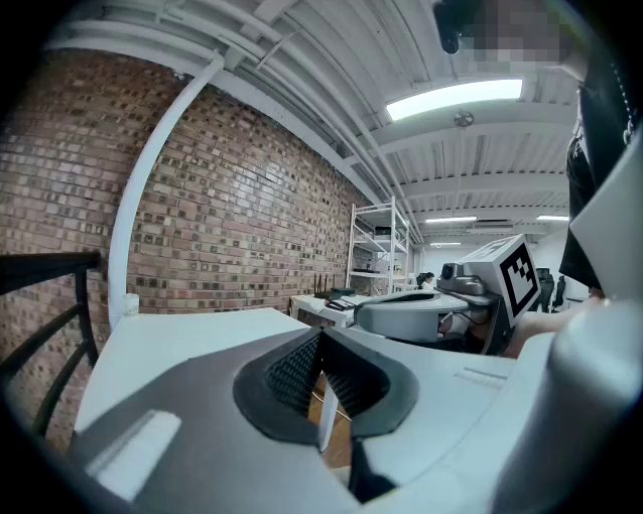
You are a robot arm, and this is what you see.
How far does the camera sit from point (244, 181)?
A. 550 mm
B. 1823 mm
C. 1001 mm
C. 1001 mm
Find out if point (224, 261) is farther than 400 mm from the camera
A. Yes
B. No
A. Yes
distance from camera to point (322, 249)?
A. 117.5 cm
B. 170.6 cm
B. 170.6 cm
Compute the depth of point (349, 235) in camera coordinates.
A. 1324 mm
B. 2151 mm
B. 2151 mm
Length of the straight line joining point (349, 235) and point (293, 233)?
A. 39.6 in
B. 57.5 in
A. 39.6 in
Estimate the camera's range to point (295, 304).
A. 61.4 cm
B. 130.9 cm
B. 130.9 cm
